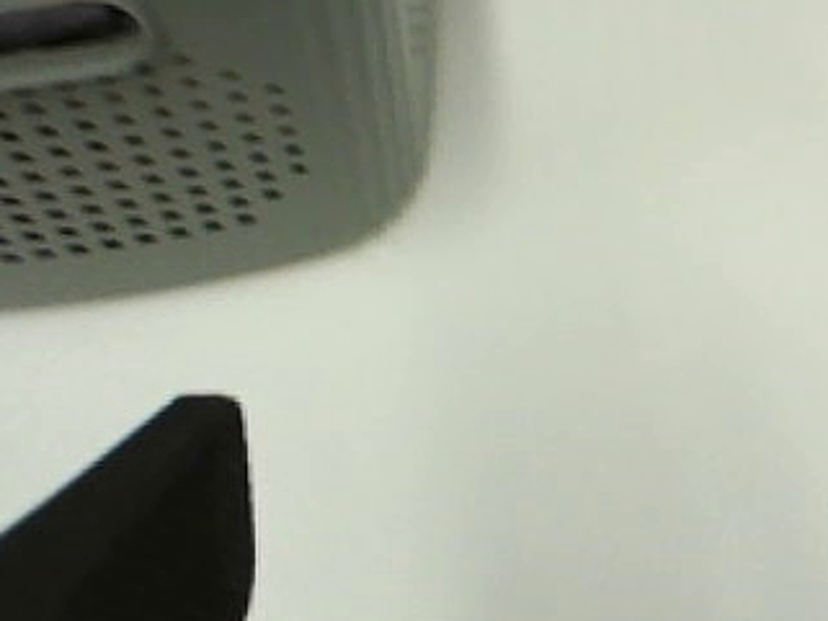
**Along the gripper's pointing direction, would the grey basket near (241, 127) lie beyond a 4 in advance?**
yes

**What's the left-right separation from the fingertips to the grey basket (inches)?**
left by 3.9 in

